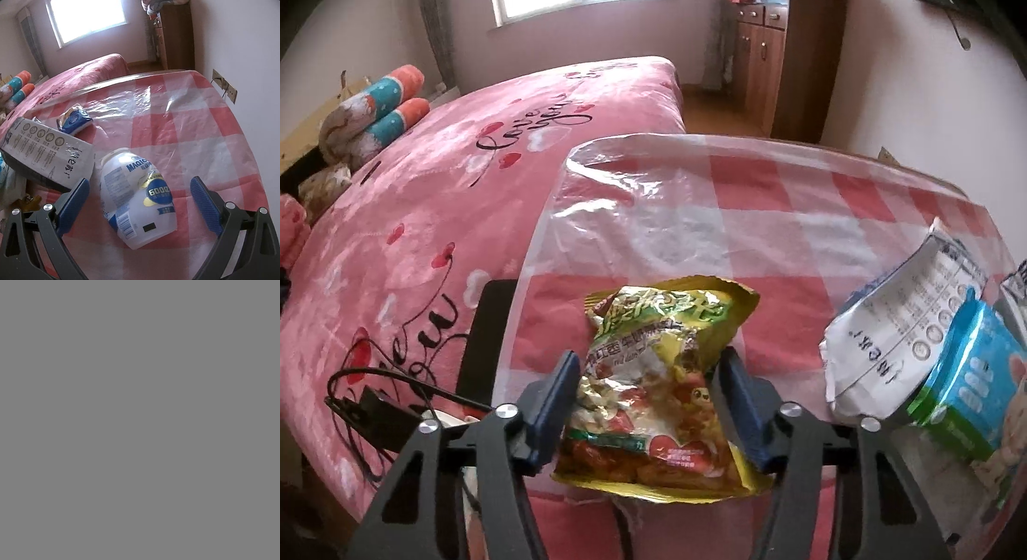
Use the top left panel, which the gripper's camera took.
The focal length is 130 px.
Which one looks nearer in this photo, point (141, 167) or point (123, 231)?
point (123, 231)

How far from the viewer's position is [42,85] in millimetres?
1317

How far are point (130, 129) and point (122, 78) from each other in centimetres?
15.5

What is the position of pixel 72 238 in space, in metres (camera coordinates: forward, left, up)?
(0.096, 0.070, -0.101)

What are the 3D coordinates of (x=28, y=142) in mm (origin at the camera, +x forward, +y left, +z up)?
(109, 124, -2)

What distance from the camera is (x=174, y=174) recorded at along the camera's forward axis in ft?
0.409

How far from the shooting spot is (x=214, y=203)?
69mm

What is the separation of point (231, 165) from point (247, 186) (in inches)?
1.18

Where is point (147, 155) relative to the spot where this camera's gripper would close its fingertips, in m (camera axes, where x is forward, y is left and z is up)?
(0.017, -0.007, 0.022)

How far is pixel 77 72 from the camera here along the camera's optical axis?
100.2cm

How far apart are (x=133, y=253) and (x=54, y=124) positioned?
0.267m

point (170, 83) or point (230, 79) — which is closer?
point (170, 83)

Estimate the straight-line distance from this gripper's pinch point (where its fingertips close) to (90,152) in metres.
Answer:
0.059

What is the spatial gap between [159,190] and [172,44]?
1.397 metres

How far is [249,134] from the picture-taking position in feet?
1.660

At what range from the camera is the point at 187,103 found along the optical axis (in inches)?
7.30

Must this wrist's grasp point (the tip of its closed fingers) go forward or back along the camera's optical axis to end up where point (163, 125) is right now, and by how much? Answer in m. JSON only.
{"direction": "forward", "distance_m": 0.041}

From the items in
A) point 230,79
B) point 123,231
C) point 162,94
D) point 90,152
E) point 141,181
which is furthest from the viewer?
point 230,79

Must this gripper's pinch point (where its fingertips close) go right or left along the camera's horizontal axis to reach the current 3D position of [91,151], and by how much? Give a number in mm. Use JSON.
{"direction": "left", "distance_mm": 52}

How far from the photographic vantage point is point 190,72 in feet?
0.758

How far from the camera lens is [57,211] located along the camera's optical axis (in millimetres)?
62

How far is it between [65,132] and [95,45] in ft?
8.242

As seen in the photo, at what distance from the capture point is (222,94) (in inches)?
29.04

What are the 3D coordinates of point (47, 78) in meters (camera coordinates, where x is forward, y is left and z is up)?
(2.028, 1.886, 1.277)

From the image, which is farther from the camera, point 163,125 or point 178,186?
point 163,125

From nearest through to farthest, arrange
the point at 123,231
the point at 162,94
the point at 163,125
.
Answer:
the point at 123,231 → the point at 163,125 → the point at 162,94

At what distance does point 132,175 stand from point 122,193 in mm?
18
